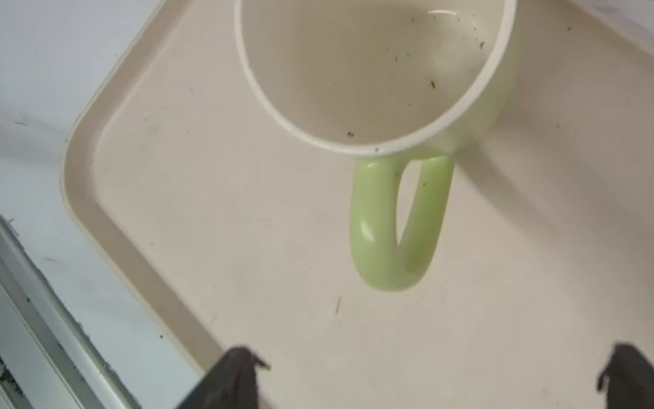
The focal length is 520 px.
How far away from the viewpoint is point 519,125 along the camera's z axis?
0.217 m

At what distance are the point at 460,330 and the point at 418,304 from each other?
0.020 meters

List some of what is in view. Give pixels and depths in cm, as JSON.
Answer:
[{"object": "beige tray", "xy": [630, 218], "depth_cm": 20.0}]

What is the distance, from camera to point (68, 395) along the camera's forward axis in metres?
0.313

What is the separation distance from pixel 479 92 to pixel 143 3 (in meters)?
0.240

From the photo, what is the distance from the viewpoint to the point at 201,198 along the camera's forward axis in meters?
0.282

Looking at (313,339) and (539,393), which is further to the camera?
(313,339)

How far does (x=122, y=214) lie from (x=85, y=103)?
0.065 m

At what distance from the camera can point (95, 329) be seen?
307 millimetres

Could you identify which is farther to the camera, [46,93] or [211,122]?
[46,93]

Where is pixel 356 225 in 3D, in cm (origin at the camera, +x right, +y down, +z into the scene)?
(0.9, 0.5, 15.3)

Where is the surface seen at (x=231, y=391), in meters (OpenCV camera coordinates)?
(-0.014, 0.026, 0.095)

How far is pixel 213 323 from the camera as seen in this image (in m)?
0.278

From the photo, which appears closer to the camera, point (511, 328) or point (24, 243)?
point (511, 328)

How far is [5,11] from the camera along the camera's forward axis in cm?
34.3

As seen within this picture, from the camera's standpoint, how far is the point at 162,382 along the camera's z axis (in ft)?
0.952

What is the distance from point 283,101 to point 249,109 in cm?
12.0

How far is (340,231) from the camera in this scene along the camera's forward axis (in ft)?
0.826
